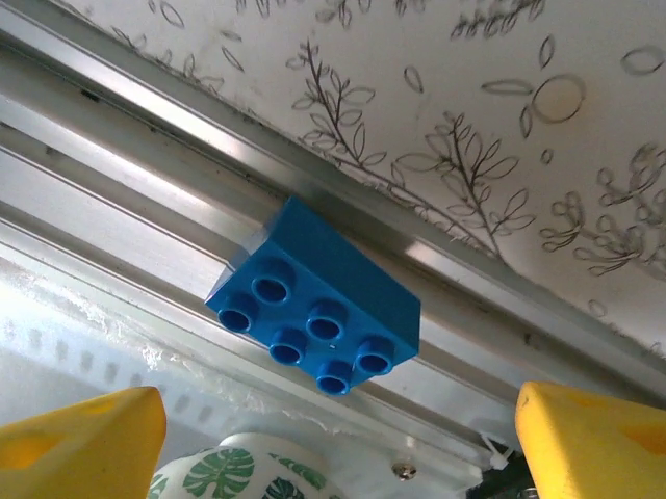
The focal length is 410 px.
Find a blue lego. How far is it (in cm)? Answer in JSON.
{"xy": [331, 316], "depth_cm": 9.2}
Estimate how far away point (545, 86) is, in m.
0.07
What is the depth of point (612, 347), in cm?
10.9
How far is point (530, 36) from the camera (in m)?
0.07
